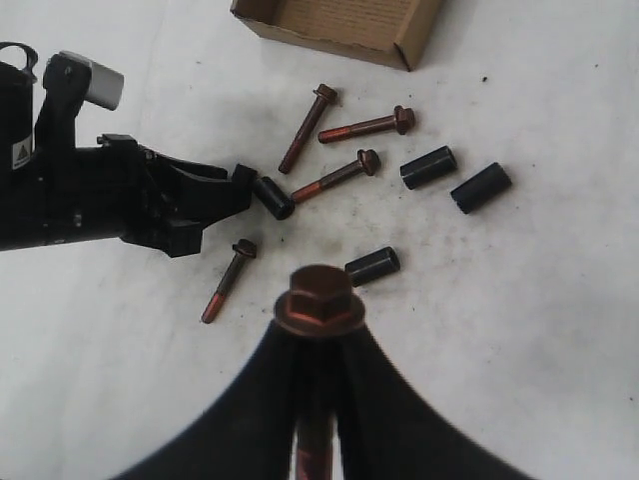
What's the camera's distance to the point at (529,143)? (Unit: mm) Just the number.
307
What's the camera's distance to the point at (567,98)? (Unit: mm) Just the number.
301
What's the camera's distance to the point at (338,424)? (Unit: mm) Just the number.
111
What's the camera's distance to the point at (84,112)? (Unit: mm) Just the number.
512
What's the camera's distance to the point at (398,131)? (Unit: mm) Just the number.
337
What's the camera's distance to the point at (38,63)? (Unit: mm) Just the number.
564
